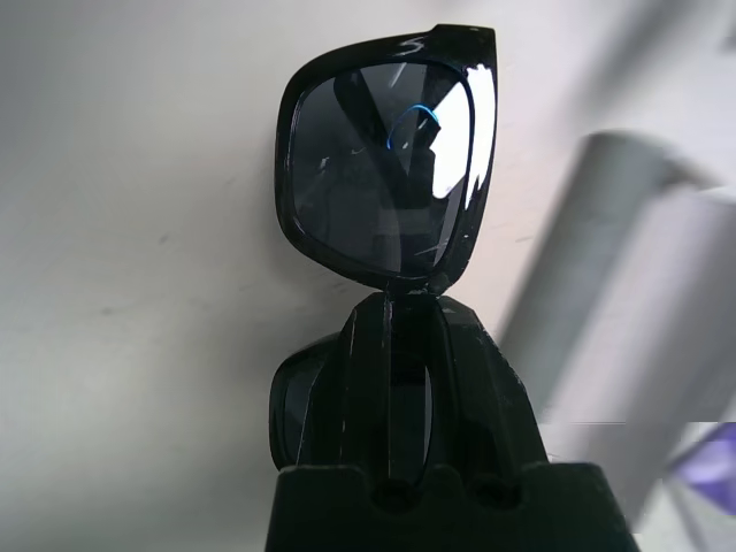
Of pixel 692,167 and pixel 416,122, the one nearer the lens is pixel 416,122.
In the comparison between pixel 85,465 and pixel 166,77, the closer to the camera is pixel 166,77.
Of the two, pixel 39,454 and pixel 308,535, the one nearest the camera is pixel 308,535.
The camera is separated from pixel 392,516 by 0.056 m.
